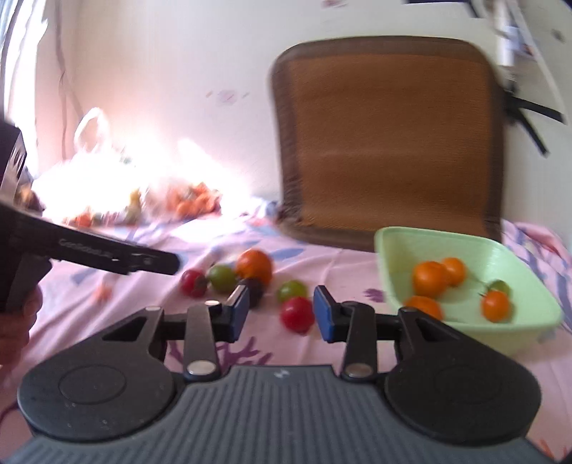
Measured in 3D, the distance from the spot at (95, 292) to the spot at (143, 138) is 42.8 centimetres.
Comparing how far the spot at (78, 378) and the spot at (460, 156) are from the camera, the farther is the spot at (460, 156).
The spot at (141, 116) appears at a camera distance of 51.7 centimetres.
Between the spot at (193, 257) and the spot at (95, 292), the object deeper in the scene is the spot at (193, 257).
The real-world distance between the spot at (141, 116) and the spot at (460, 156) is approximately 64.3 centimetres.
